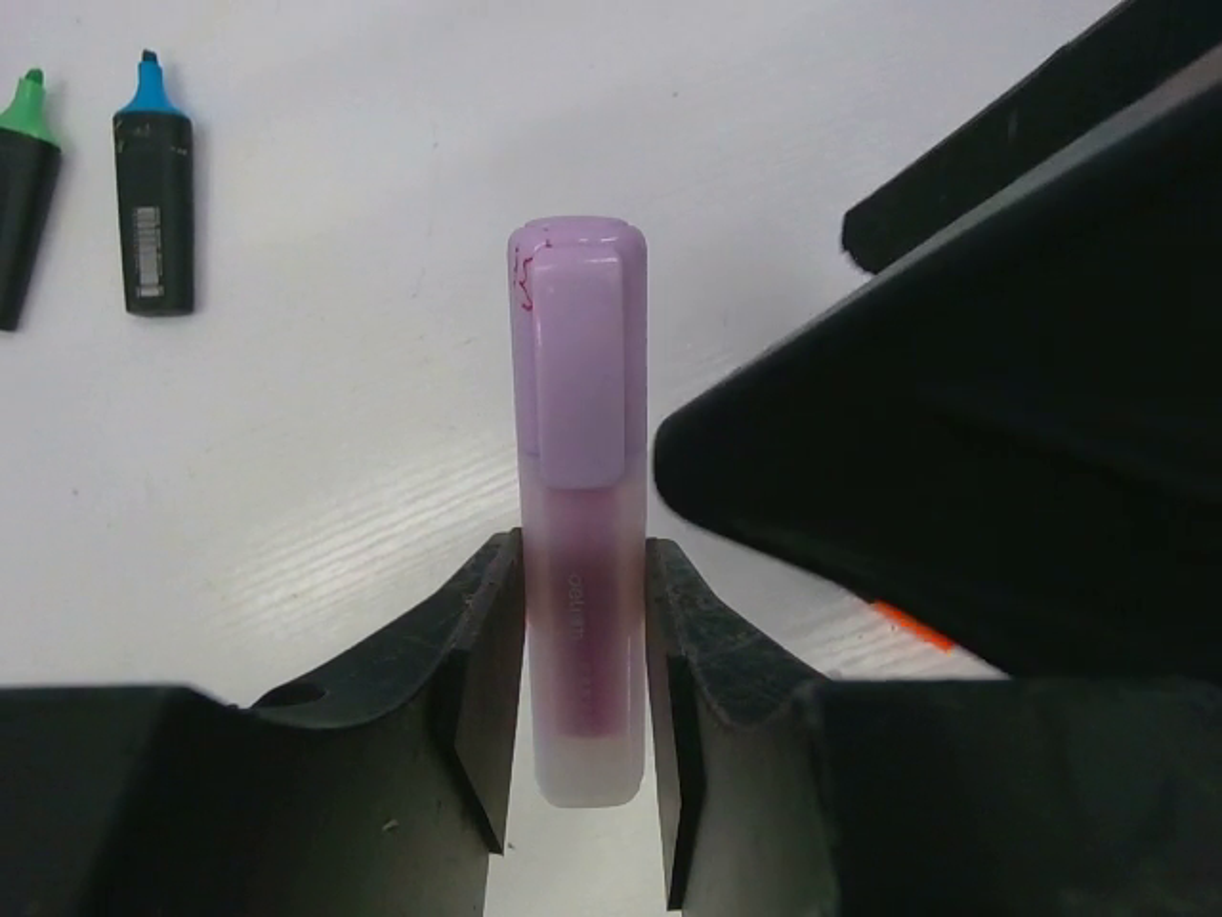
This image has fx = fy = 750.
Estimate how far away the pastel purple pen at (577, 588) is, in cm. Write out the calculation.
Actual span ≈ 11.6 cm
Endpoints: (577, 216), (577, 807)
Span in pixels = 807 - 216 = 591 px
Depth = focal length · actual span / span in pixels = 750 · 11.6 / 591 = 14.7 cm
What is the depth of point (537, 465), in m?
0.133
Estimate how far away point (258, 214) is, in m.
0.284
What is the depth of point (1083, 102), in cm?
12.7
